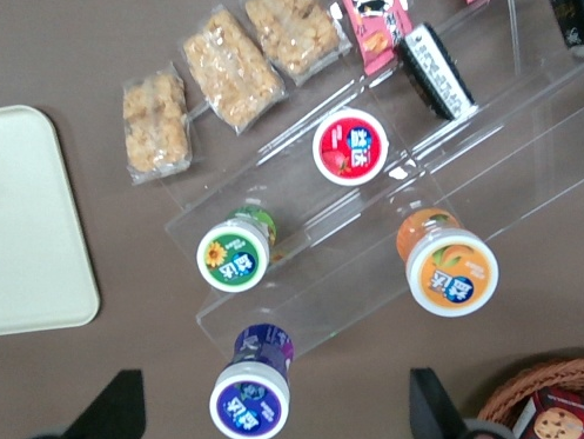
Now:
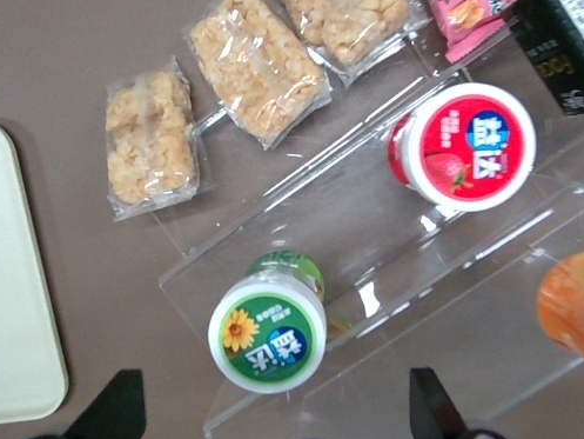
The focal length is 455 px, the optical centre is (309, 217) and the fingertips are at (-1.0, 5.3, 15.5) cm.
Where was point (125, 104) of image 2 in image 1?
[136, 99]
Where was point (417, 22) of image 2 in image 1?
[344, 46]
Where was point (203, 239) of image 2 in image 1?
[195, 197]
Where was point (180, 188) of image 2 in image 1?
[178, 162]
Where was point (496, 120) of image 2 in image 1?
[364, 132]
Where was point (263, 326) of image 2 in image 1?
[229, 251]
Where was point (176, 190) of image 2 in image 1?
[175, 163]
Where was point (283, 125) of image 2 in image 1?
[250, 118]
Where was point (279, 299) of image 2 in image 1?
[238, 236]
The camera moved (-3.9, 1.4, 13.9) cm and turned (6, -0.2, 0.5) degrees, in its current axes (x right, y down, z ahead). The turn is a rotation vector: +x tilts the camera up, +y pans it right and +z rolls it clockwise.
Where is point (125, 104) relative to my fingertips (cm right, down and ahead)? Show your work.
Same point in image 1: (136, 99)
Lens distortion: small
With the camera's turn undone = (136, 99) rotated by (-6, 0.2, -0.5) degrees = (141, 150)
Disparity in y = 150 - 104 = 46 px
Pixels from centre = 150 - 217 = -67 px
Depth = (focal length · move down - pixels from centre · move ahead) / disparity = (455 · 1.4 - (-67) · 13.9) / 46 = (637 - (-931.3)) / 46 = 1568.3 / 46 = 34.1 cm
Right of the camera ≈ -13.9 cm
Down from the camera ≈ -8.6 cm
Offset = (right, down, depth) - fingertips = (-13.9, -8.6, 34.1) - (-1.0, 5.3, 15.5) = (-12.9, -13.9, 18.6) cm
If I closed now, would that point be between the fingertips? no
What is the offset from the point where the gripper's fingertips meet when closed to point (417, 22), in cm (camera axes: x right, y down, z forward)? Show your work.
Same point in image 1: (344, 46)
Lens distortion: small
With the camera's turn undone = (344, 46) rotated by (-6, 0.2, -0.5) degrees = (343, 98)
Disparity in y = 98 - 22 = 76 px
Pixels from centre = 98 - 217 = -119 px
Depth = (focal length · move down - pixels from centre · move ahead) / disparity = (455 · 1.4 - (-119) · 13.9) / 76 = (637 - (-1654.1)) / 76 = 2291.1 / 76 = 30.1 cm
Right of the camera = (x - centre x) · depth / focal length = (417 - 309) · 30.1 / 455 = 7.1 cm
Down from the camera = (y - centre y) · depth / focal length = (22 - 217) · 30.1 / 455 = -12.9 cm
Offset = (right, down, depth) - fingertips = (7.1, -12.9, 30.1) - (-1.0, 5.3, 15.5) = (8.1, -18.2, 14.6) cm
If I closed now, would that point be between the fingertips? no
